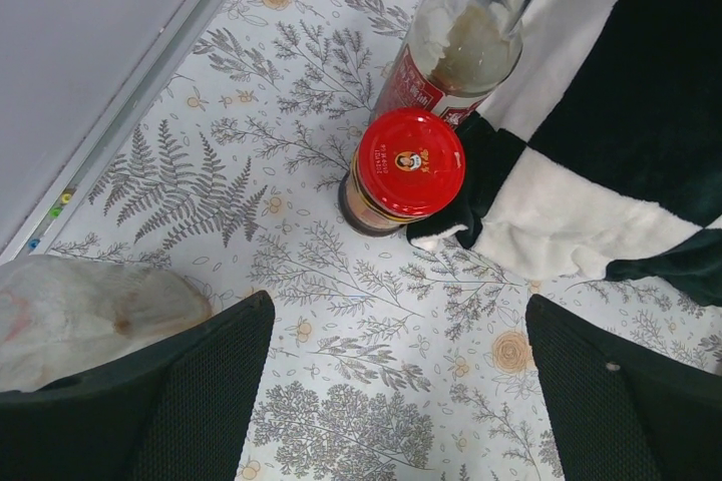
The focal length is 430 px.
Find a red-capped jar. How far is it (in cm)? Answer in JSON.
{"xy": [403, 180], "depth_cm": 25.2}
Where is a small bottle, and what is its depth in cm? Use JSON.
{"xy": [462, 45], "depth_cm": 22.2}
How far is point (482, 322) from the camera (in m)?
0.401
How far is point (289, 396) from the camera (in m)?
0.353
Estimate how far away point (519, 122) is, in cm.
33.2
